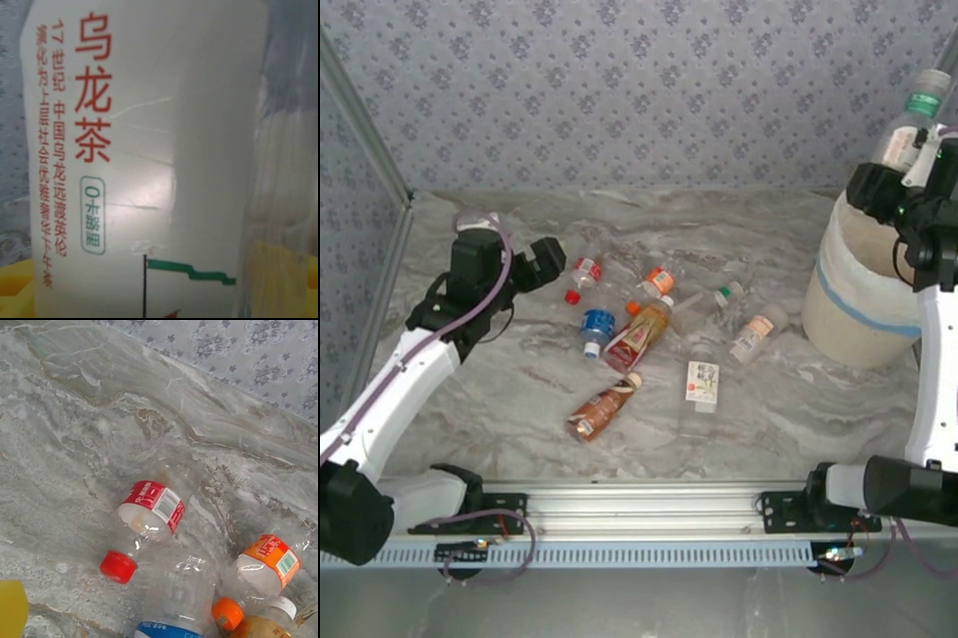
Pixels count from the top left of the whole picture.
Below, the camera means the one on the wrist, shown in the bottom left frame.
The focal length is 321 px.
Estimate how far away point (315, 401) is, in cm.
59.3
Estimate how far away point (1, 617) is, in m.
0.08
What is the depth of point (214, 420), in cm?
48.6
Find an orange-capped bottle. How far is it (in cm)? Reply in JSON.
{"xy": [267, 564], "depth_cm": 35.0}
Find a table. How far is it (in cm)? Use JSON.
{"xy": [14, 445], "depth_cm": 32.7}
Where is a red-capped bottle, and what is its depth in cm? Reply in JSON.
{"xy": [148, 519], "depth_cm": 30.0}
